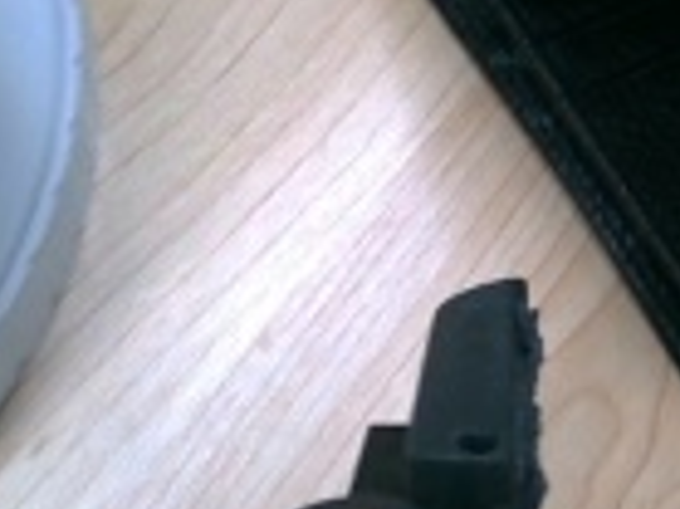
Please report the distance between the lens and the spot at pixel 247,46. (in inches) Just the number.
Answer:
6.8
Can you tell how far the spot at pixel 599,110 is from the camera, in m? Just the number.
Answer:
0.160
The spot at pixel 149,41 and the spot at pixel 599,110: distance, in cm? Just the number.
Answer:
7.0
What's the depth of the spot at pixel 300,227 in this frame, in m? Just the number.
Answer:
0.161
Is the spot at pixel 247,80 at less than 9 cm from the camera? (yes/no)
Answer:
No
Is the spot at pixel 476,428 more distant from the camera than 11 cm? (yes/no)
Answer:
No
